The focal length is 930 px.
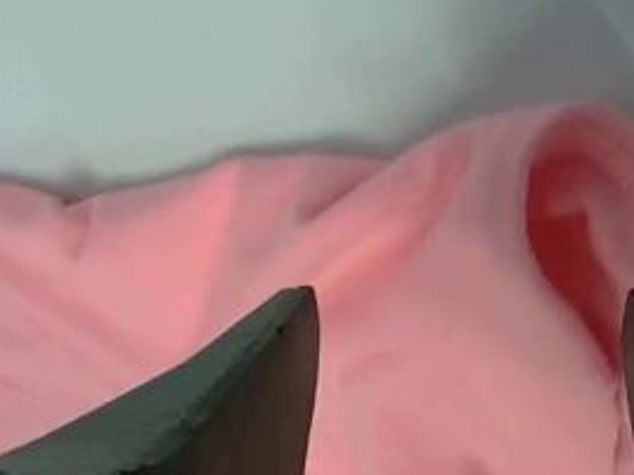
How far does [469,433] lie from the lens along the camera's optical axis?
0.24 m

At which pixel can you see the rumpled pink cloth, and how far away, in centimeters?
(457,462), 24.3 centimeters

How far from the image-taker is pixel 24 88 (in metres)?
0.35

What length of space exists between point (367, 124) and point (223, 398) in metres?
0.14

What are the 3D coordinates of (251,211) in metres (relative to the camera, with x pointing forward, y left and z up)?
(0.272, 0.019, 0.009)

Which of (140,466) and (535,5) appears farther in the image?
(535,5)

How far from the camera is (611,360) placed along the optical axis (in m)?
0.20

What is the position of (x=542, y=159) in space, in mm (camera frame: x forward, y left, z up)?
(191, -49, 18)

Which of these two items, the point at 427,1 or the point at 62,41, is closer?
the point at 427,1

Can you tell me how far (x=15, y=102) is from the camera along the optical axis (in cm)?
35.6

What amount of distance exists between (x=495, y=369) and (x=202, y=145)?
121 millimetres

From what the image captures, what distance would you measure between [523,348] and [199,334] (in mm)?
136

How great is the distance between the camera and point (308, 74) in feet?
0.80

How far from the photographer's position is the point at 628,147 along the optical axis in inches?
7.10

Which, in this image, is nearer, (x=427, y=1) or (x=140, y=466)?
(x=140, y=466)

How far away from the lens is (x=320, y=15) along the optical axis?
0.23 m

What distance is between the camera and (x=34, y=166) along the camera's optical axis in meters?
0.37
